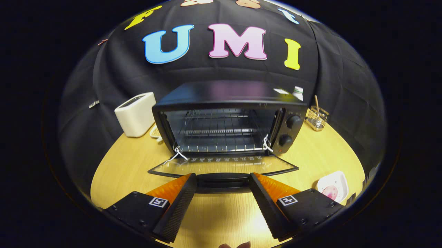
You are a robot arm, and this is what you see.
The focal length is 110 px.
Give the depth of the surface at (188, 142) relative to the camera.
approximately 32.4 cm
Looking at this photo, would you say the white toaster near (135, 114) is nearer to the camera than the wooden stick near (316, 103)? True or false?
true
What's the distance to the black toaster oven near (228, 99) from the camera position?
approximately 19.2 cm
For this image, is the camera closer to the white bottle near (297, 92) or not, when compared with the surface at (288, 74)? True or false?
true
Checking: how far is the surface at (153, 83) from my camera right now?
approximately 55.3 cm
What's the depth to the surface at (258, 67)?
approximately 58.4 cm
How far does the camera sit from the surface at (282, 158)?
approximately 30.2 cm
So how far away from us is the surface at (228, 53) in this picture?
approximately 51.2 cm
